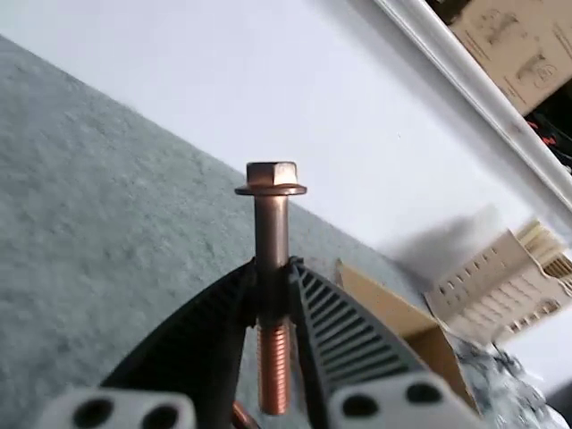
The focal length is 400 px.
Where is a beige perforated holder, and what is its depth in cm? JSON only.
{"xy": [515, 283], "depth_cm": 54.1}
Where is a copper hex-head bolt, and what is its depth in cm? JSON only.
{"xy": [271, 180], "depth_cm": 11.6}
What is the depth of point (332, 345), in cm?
9.5
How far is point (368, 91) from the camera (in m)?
0.47
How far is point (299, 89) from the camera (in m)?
0.45
